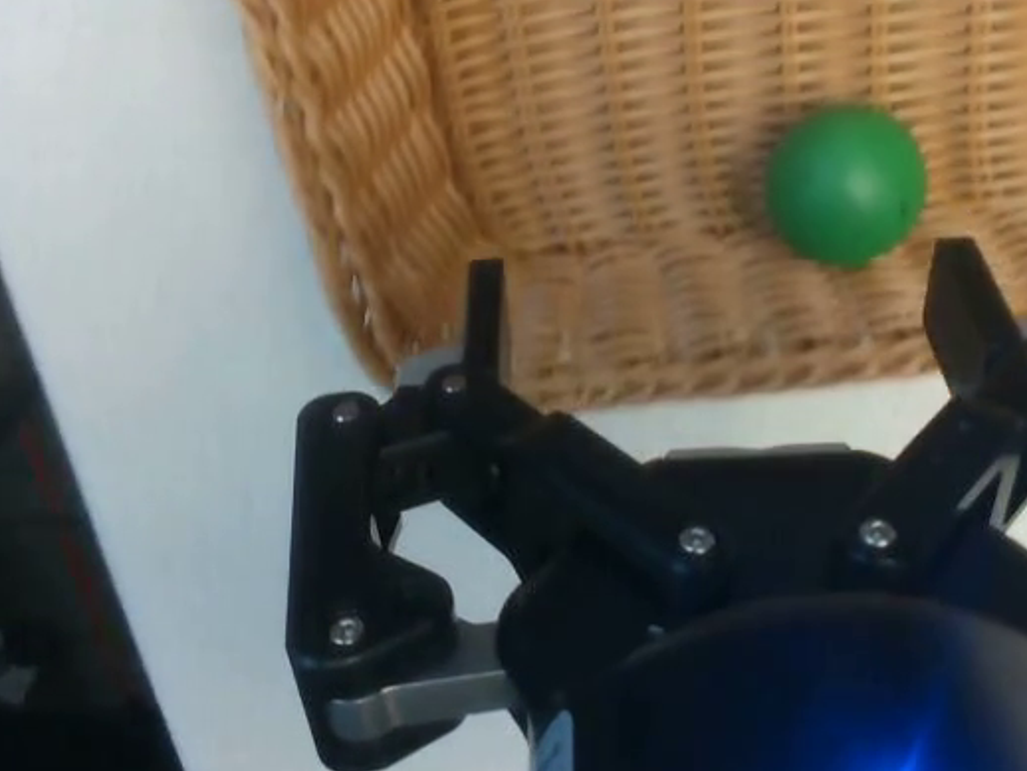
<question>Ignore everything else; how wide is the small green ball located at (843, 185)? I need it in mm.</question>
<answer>46</answer>
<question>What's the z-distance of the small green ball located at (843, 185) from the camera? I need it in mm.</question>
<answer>334</answer>
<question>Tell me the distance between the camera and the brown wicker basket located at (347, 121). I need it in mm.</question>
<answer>323</answer>
